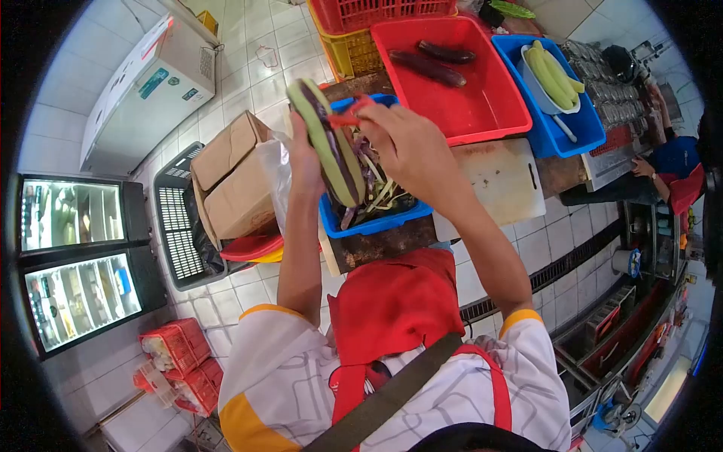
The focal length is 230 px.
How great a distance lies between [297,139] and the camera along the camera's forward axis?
0.29 m

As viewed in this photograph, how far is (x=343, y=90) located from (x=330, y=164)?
403mm

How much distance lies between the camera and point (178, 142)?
1.64 metres

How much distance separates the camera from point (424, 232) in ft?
1.88

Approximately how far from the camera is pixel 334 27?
0.44m

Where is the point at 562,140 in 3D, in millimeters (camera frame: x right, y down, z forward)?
(644, -289, 528)

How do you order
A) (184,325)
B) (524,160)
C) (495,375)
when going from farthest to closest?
(184,325), (524,160), (495,375)

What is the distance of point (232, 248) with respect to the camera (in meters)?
0.67

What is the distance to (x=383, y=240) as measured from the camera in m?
0.58

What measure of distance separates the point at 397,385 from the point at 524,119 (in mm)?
600

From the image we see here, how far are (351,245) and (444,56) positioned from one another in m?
0.61

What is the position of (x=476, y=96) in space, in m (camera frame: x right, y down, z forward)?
(0.309, -0.375, 0.541)

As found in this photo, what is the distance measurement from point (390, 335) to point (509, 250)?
7.32 inches

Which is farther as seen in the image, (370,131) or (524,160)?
(524,160)

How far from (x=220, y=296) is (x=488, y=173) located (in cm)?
216.6

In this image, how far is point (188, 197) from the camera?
101.5cm

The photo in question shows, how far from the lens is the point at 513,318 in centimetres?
26.4

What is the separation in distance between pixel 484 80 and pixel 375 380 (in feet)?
2.44

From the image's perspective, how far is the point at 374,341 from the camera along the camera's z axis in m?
0.24

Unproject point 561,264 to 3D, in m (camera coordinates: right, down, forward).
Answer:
(1.598, 0.311, 1.411)

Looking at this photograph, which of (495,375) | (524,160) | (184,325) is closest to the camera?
(495,375)
